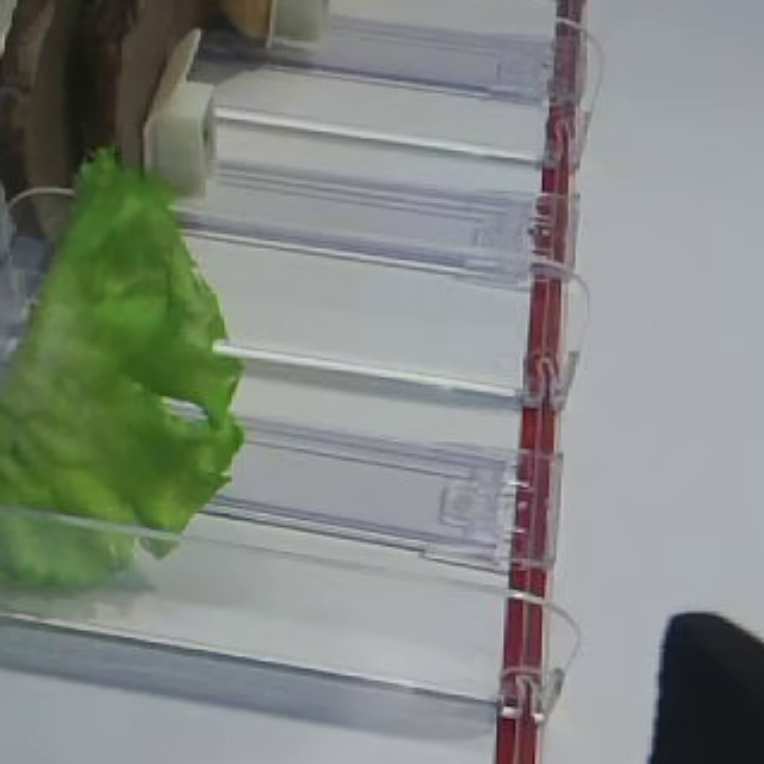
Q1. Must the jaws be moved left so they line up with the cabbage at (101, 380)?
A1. yes

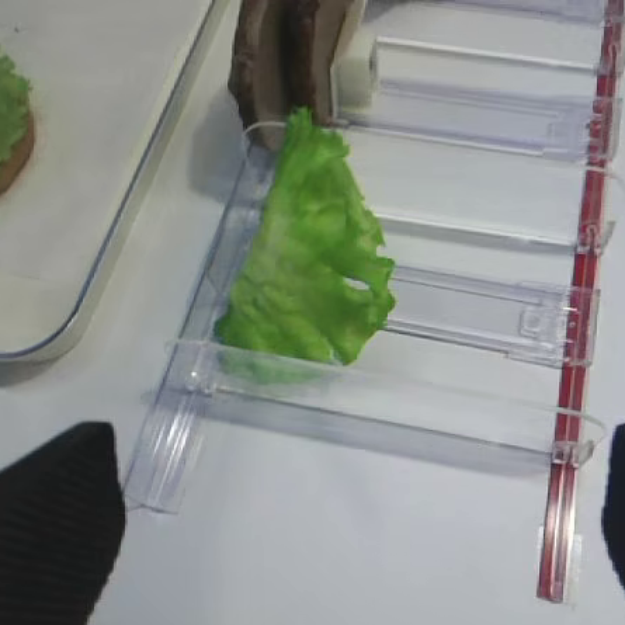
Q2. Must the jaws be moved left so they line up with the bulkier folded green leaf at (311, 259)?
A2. yes

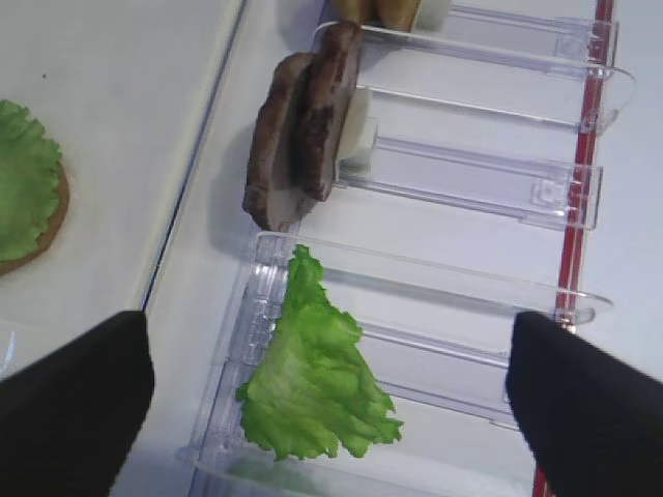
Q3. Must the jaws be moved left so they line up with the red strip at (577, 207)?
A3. no

